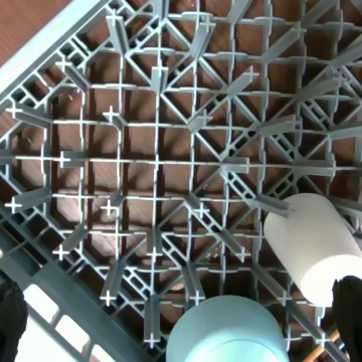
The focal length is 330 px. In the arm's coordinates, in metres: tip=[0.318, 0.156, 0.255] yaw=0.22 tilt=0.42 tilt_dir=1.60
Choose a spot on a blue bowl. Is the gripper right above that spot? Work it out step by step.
Blue bowl: pixel (227, 332)
Going straight down, the gripper lands at: (152, 203)
Error right in the picture ≈ 0.063 m
Error up in the picture ≈ -0.101 m
Picture right, in the arm's axes = (cos(yaw), sin(yaw)) = (cos(0.22), sin(0.22)) = (0.976, 0.218)
Picture up, in the arm's axes = (-sin(yaw), cos(yaw)) = (-0.218, 0.976)
Move = error right · picture right + error up · picture up = 0.063 · (0.976, 0.218) + (-0.101) · (-0.218, 0.976) = (0.084, -0.085) m
Goal = tip + move = (0.318, 0.156) + (0.084, -0.085) = (0.402, 0.071) m
Distance to move = √(0.084² + (-0.085)²) = 0.120 m
Lined up (within 0.02 m)? 0.120 ≥ 0.02, so no
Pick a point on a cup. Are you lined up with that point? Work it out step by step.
Cup: pixel (316, 248)
Going straight down, the gripper lands at: (152, 203)
Error right in the picture ≈ 0.133 m
Error up in the picture ≈ -0.026 m
Picture right, in the arm's axes = (cos(yaw), sin(yaw)) = (cos(0.22), sin(0.22)) = (0.976, 0.218)
Picture up, in the arm's axes = (-sin(yaw), cos(yaw)) = (-0.218, 0.976)
Move = error right · picture right + error up · picture up = 0.133 · (0.976, 0.218) + (-0.026) · (-0.218, 0.976) = (0.135, 0.004) m
Goal = tip + move = (0.318, 0.156) + (0.135, 0.004) = (0.453, 0.160) m
Distance to move = √(0.135² + 0.004²) = 0.135 m
Lined up (within 0.02 m)? 0.135 ≥ 0.02, so no
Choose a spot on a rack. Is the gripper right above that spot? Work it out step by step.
Rack: pixel (132, 151)
Going straight down, the gripper lands at: (152, 203)
Error right in the picture ≈ -0.022 m
Error up in the picture ≈ 0.055 m
Picture right, in the arm's axes = (cos(yaw), sin(yaw)) = (cos(0.22), sin(0.22)) = (0.976, 0.218)
Picture up, in the arm's axes = (-sin(yaw), cos(yaw)) = (-0.218, 0.976)
Move = error right · picture right + error up · picture up = -0.022 · (0.976, 0.218) + 0.055 · (-0.218, 0.976) = (-0.033, 0.049) m
Goal = tip + move = (0.318, 0.156) + (-0.033, 0.049) = (0.285, 0.205) m
Distance to move = √((-0.033)² + 0.049²) = 0.059 m
Lined up (within 0.02 m)? 0.059 ≥ 0.02, so no
